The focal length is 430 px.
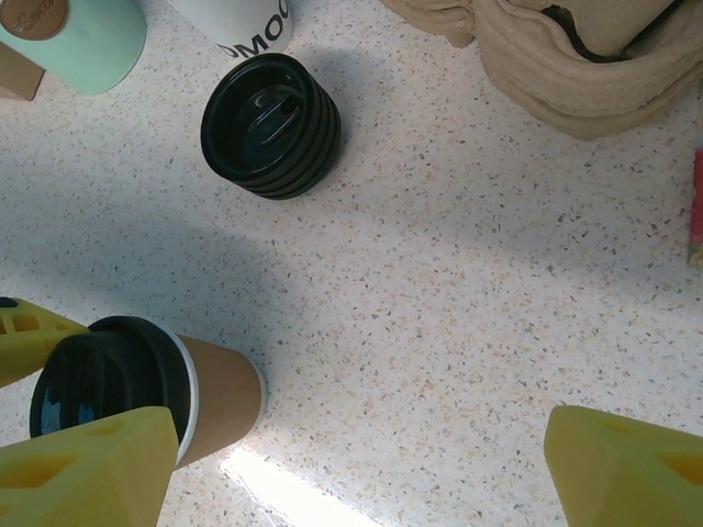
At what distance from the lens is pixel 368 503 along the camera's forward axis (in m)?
0.258

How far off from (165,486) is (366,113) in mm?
282

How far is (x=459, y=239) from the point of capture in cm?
27.4

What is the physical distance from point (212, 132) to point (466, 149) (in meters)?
0.173

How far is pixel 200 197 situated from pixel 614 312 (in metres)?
0.308

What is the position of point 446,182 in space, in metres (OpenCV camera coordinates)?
(0.062, -0.056, 0.285)

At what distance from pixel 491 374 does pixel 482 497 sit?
68 millimetres

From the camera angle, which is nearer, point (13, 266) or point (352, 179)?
point (352, 179)

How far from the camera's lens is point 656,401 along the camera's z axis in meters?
0.221

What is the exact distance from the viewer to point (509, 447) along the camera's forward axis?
0.786 ft

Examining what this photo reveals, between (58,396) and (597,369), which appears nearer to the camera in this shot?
(58,396)

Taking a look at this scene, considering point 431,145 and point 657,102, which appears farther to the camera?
point 431,145

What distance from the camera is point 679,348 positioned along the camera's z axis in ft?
0.729

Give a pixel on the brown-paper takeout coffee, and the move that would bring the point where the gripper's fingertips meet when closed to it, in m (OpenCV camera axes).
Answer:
(221, 390), offset (-0.075, 0.034, 0.148)

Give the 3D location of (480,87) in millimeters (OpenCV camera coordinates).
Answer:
(87, -123, 291)

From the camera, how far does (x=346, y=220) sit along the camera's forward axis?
12.00 inches

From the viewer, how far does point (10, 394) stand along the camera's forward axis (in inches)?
15.02

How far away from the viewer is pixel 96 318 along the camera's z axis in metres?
0.366
